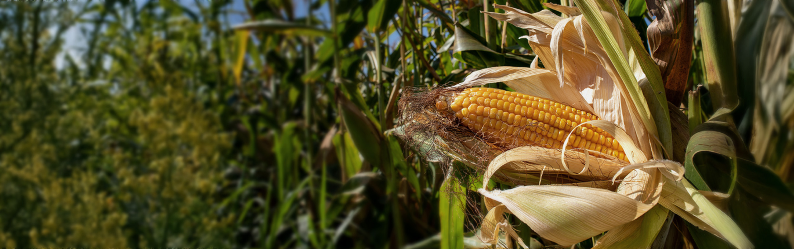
Edge to edge, the corn cob spans 0.046m.
Measured from the camera, the corn cob is 0.420m away.
Relative to the camera, the papery husk at (x=582, y=65) sits at a depth of 0.458m.
